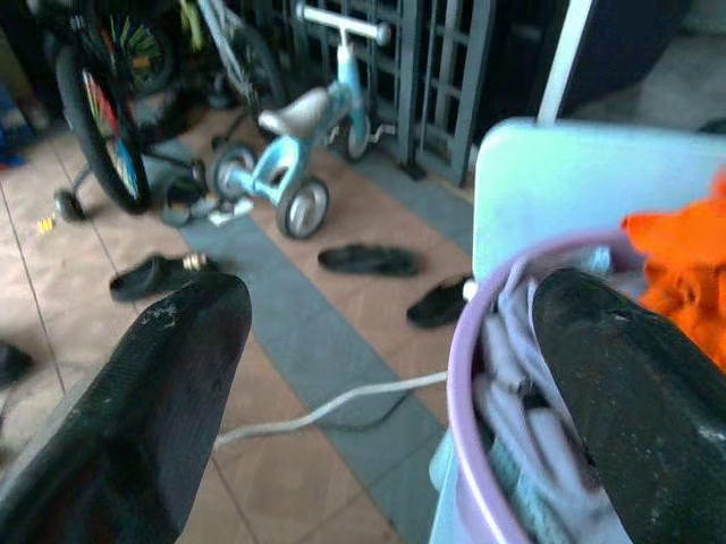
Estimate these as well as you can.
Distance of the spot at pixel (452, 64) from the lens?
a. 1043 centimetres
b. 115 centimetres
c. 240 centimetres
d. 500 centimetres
b.

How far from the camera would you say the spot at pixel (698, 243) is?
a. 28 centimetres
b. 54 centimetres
a.

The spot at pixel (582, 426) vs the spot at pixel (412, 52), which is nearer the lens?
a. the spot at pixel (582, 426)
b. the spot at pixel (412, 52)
a.

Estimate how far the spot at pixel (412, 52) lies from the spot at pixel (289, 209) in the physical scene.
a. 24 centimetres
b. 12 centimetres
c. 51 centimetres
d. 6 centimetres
c.

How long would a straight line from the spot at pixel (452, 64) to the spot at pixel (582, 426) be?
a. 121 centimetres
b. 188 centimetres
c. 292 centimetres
a.

